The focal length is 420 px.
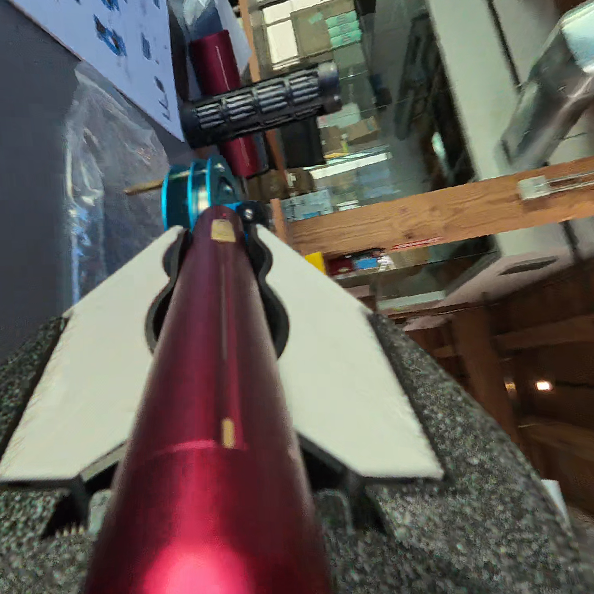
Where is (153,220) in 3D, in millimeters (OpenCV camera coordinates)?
(-118, -63, 324)

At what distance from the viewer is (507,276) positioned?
17.510 ft

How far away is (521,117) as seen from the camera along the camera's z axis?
3.567 meters

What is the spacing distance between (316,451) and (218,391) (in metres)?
0.021

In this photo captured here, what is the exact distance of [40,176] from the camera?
0.195m

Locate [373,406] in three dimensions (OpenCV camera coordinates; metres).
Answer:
(0.012, 0.019, 0.078)

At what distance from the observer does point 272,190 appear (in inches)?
181.51

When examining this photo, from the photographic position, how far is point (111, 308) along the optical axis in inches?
3.54

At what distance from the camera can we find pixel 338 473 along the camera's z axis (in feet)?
0.224

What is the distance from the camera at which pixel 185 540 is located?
0.042 metres

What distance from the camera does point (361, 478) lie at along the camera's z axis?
67 mm

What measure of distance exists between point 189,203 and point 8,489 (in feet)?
0.483

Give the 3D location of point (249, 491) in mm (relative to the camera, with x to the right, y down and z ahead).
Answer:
(-6, 21, 48)

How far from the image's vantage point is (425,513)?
64 millimetres
